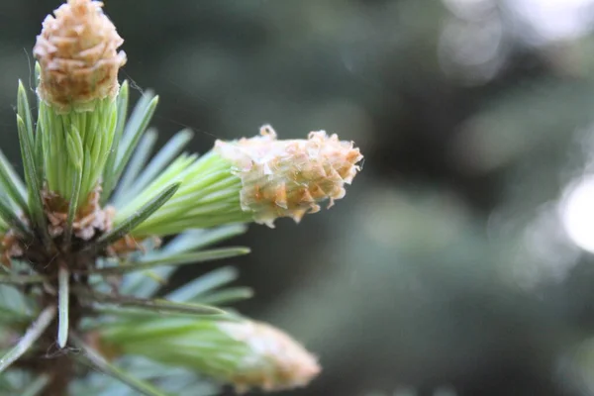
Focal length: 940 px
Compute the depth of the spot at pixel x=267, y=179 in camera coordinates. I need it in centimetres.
About 9.8 cm
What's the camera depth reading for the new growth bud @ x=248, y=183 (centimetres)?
About 10.0 cm
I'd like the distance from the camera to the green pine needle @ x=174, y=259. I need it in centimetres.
About 10.4 cm
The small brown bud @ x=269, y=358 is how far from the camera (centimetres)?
About 12.2 cm
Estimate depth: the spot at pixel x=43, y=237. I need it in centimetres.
About 10.2 cm
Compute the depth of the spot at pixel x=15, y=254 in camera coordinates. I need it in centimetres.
About 10.3 cm
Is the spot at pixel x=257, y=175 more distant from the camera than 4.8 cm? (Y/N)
Y
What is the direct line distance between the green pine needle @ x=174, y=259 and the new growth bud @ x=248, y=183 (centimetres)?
About 1.2 cm
